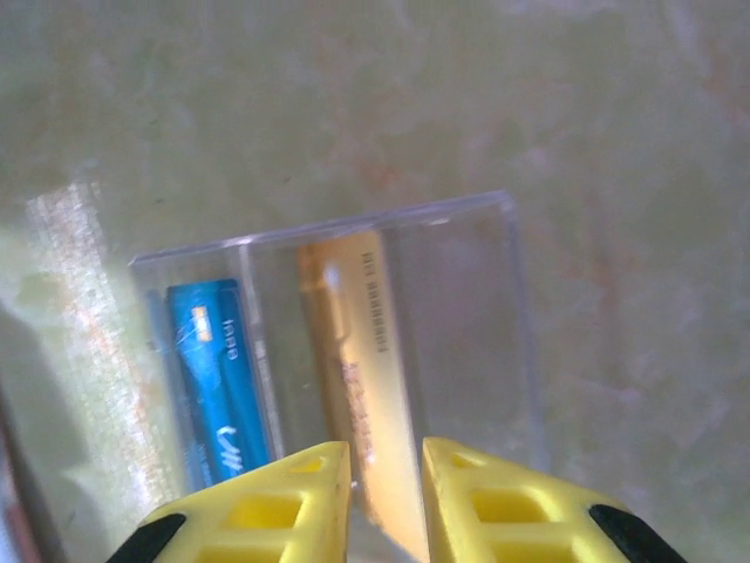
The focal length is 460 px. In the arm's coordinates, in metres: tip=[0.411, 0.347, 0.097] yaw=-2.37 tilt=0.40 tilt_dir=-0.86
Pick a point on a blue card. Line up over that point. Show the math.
Blue card: pixel (217, 377)
Spot straight below the gripper: (380, 371)
Gap right in the picture ≈ -0.050 m
Gap up in the picture ≈ 0.007 m
Picture right, in the arm's axes = (cos(yaw), sin(yaw)) = (cos(-2.37), sin(-2.37)) = (-0.717, -0.697)
Picture up, in the arm's axes = (-sin(yaw), cos(yaw)) = (0.697, -0.717)
Move = gap right · picture right + gap up · picture up = -0.050 · (-0.717, -0.697) + 0.007 · (0.697, -0.717) = (0.041, 0.030) m
New position = tip + move = (0.411, 0.347) + (0.041, 0.030) = (0.452, 0.377) m
Distance to move = √(0.041² + 0.030²) = 0.051 m
Already lined up (within 0.02 m)? 0.051 ≥ 0.02, so no
